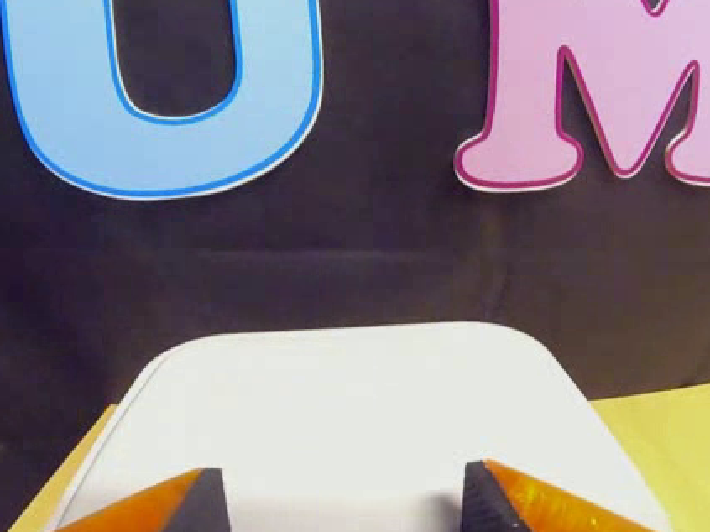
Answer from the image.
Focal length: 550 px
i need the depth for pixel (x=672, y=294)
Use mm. ~527 mm
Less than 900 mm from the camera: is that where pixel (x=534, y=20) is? yes
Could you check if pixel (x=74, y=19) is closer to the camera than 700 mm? yes
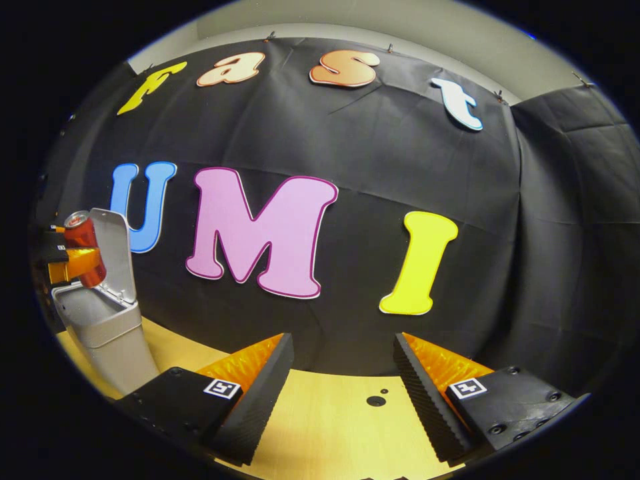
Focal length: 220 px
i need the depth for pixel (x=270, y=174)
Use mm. ~451 mm
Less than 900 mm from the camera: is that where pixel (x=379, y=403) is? yes
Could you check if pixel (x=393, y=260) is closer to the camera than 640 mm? yes
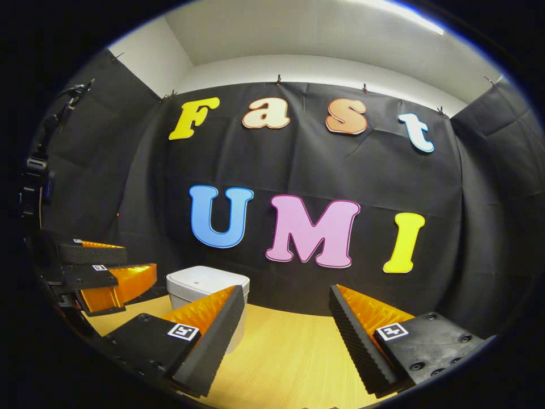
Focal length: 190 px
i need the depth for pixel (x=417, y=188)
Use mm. ~606 mm
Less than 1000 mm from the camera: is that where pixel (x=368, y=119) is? yes
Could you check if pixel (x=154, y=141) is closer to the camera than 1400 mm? yes
